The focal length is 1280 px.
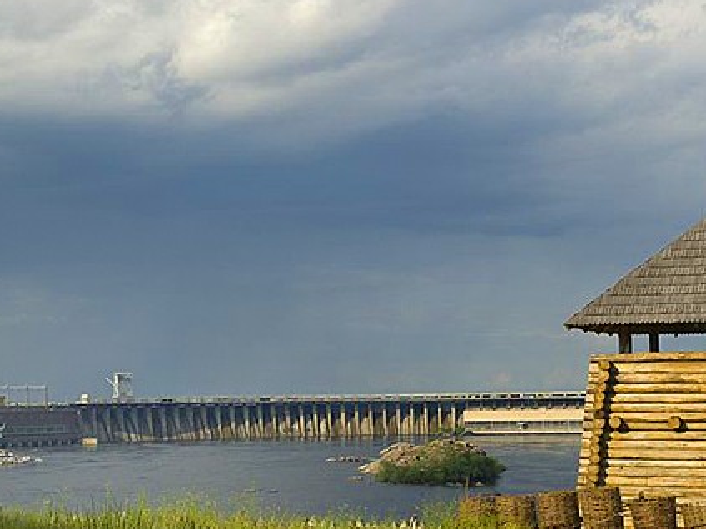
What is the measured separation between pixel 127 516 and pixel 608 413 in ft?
30.3

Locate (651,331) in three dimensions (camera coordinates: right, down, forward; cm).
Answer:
(518, 117, 2201)

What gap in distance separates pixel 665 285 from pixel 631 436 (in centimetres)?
271

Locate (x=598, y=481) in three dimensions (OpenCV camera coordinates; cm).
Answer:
(402, 356, 2083)

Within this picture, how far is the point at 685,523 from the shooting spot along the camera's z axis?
16843mm

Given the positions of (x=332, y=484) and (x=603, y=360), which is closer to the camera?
(x=603, y=360)

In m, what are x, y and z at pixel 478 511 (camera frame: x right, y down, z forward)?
(1.74, 3.43, 17.69)

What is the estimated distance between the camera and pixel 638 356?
2099 cm

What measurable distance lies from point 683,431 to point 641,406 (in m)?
0.78

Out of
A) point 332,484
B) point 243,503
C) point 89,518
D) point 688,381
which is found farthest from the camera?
point 332,484

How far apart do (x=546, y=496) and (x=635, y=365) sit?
4.03 meters

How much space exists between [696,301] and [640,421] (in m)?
2.26

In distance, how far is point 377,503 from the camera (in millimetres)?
65274

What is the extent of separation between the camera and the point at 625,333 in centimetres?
2195

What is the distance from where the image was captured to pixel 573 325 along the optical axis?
2160 cm

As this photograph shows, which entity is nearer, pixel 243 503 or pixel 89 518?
pixel 89 518

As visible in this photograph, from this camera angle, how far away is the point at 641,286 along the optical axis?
71.6 feet

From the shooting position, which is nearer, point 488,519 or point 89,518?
point 89,518

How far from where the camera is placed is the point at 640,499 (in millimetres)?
17288

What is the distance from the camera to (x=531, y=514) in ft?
58.7

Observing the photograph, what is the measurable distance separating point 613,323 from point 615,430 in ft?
5.85

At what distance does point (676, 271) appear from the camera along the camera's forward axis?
21874mm

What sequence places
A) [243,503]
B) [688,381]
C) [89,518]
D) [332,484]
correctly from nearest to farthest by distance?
[89,518] → [243,503] → [688,381] → [332,484]
